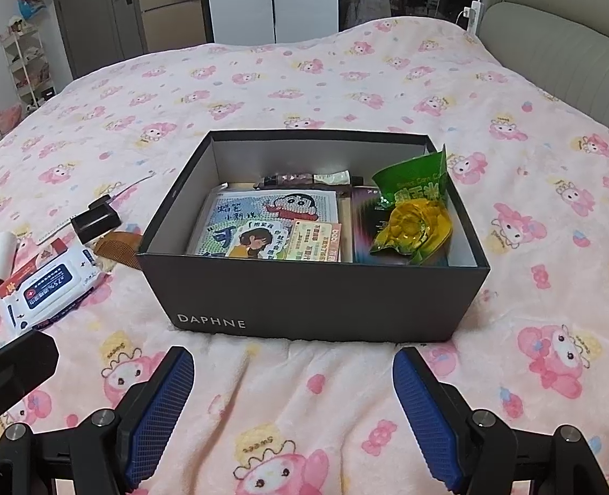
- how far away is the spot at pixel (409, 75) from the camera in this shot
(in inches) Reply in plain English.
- The range from the camera to the spot at pixel (409, 75) is 30.9 inches.
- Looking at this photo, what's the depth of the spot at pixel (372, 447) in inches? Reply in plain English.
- In this image, the depth of the spot at pixel (372, 447) is roughly 8.7 inches.
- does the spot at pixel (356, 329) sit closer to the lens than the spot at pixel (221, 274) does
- No.
